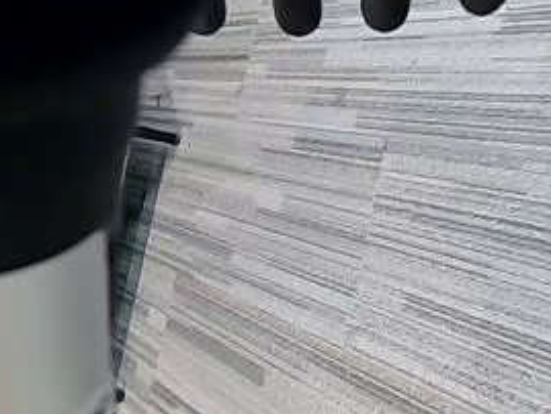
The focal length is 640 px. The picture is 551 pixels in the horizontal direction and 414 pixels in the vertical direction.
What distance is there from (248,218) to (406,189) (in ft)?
1.026

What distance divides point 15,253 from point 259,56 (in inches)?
41.96

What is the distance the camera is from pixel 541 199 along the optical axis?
2.283 feet

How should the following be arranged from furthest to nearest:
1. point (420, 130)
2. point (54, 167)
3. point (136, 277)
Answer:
point (136, 277), point (420, 130), point (54, 167)

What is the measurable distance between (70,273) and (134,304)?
1.247 metres

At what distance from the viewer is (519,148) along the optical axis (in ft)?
2.366

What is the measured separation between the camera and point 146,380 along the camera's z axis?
47.27 inches

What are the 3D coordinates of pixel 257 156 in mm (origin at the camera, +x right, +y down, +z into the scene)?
(-30, -84, 1055)

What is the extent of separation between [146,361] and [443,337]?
0.638 m

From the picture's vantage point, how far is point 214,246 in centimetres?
110.9

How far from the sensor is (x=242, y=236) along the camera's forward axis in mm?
1055

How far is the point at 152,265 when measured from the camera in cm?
124.7

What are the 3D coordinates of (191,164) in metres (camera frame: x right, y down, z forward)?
(-0.157, -0.080, 1.197)

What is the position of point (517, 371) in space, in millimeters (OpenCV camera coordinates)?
(252, 170, 692)

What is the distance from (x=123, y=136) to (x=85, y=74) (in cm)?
1.2

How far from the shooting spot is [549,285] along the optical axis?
0.679 meters

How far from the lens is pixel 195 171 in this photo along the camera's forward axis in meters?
1.181

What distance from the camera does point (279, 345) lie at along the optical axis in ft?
3.143

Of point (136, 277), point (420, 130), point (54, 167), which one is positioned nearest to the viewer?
point (54, 167)

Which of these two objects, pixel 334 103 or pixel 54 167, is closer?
pixel 54 167

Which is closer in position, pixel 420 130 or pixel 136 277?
pixel 420 130

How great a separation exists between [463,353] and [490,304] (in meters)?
0.064
